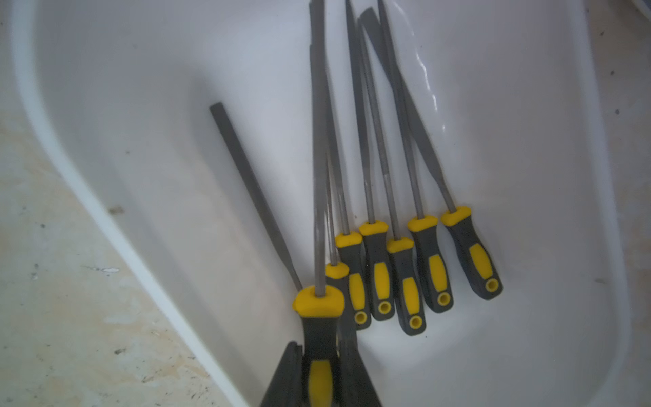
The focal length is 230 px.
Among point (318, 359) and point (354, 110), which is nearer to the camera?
point (318, 359)

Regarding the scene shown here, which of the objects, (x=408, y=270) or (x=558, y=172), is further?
(x=408, y=270)

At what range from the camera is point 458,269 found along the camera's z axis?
5.97 inches

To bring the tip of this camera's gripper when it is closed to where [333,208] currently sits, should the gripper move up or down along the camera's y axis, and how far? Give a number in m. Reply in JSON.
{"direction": "up", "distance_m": 0.052}

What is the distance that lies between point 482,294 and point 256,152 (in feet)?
0.522

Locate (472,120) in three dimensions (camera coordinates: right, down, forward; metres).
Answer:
(0.080, -0.044, 0.120)

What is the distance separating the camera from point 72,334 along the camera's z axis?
0.148 meters

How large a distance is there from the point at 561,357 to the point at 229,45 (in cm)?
22.9

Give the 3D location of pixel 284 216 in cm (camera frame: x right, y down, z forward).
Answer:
(-2.2, 0.3, 13.9)

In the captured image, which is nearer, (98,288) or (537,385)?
(537,385)

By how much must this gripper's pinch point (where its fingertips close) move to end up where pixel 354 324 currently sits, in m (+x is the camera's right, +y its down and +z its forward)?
(0.020, 0.014, 0.045)

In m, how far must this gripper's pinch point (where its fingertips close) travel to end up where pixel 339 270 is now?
0.043

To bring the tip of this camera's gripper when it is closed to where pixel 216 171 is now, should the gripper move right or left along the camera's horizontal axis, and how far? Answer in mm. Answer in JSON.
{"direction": "left", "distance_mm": 61}

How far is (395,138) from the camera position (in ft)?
0.436

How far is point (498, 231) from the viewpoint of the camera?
14.1cm

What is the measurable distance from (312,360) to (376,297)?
0.071 m

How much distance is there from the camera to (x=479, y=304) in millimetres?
157

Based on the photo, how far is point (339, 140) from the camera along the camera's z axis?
131 mm

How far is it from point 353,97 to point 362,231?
0.072m

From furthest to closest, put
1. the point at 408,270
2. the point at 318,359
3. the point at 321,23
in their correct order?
the point at 408,270 → the point at 321,23 → the point at 318,359

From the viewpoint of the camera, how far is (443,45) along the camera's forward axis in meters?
0.112

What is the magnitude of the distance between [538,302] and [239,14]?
22.3 centimetres

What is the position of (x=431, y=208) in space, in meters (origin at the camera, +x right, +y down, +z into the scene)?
(0.069, -0.002, 0.142)

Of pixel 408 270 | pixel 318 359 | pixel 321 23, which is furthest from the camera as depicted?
pixel 408 270

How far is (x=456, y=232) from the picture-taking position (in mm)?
137

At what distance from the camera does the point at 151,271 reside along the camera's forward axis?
0.078 m

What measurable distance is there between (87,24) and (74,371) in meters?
0.200
